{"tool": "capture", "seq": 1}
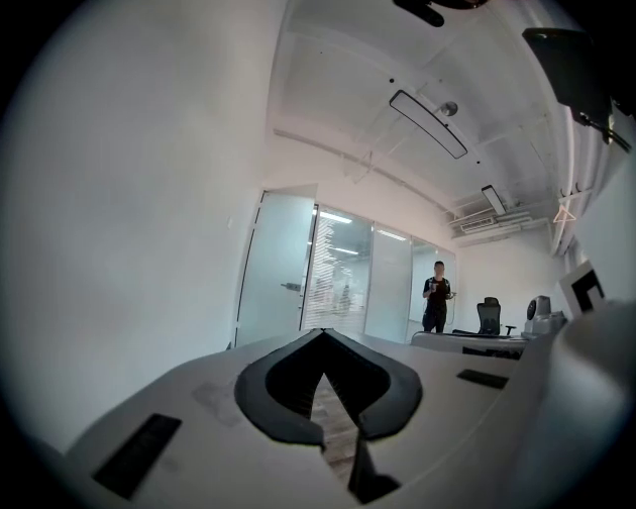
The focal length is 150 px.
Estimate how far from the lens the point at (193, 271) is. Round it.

0.7m

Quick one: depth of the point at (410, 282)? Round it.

2.8m

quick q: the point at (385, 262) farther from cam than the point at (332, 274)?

Yep

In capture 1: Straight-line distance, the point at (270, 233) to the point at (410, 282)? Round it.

2.8m

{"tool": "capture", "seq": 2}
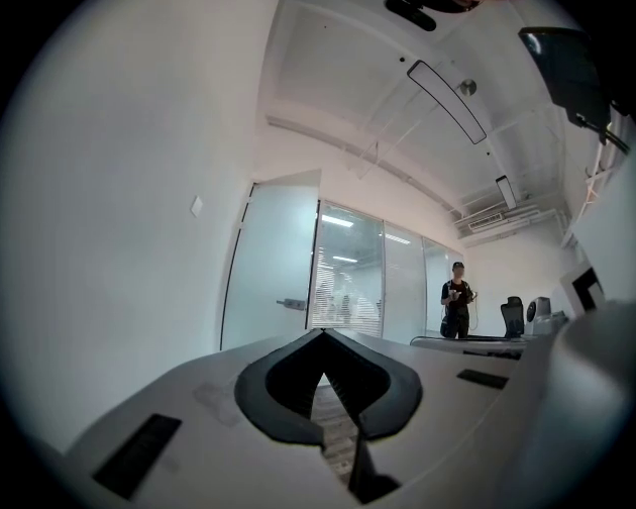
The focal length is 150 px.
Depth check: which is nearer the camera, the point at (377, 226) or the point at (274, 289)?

The point at (274, 289)

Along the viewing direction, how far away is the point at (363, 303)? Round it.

1.9m

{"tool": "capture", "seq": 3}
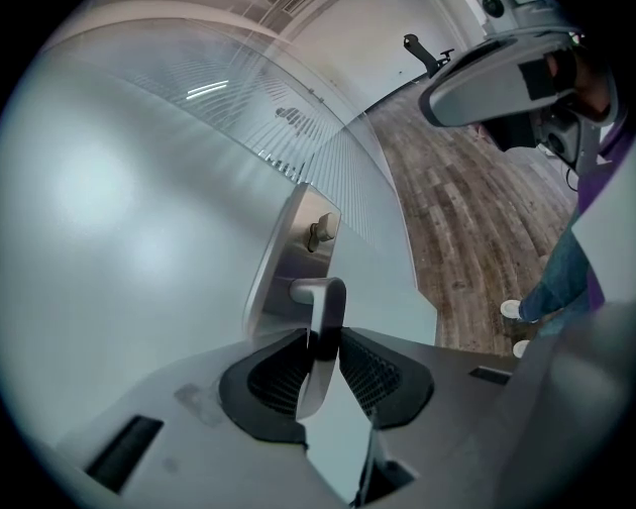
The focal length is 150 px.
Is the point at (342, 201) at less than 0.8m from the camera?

Yep

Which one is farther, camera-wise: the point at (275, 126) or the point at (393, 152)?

The point at (393, 152)

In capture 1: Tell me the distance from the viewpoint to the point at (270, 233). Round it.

1.9m

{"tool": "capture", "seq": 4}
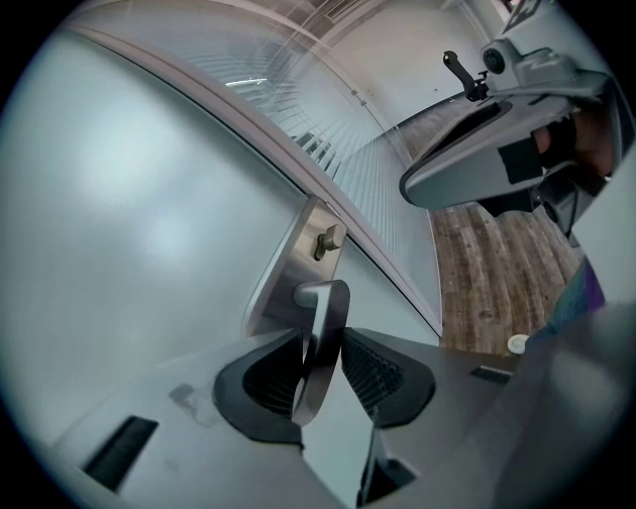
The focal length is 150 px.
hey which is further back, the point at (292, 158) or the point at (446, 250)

The point at (446, 250)

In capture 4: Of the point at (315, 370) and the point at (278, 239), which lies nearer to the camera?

The point at (315, 370)

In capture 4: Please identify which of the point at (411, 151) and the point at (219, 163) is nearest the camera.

The point at (219, 163)

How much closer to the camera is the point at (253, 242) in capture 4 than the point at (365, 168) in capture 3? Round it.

0.7m

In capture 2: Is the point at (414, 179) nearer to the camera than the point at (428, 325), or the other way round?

The point at (428, 325)

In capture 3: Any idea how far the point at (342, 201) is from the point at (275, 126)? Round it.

0.3m

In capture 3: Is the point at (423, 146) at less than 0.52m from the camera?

Nope

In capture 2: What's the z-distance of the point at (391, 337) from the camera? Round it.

1.9m

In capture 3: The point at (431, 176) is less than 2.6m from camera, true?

Yep

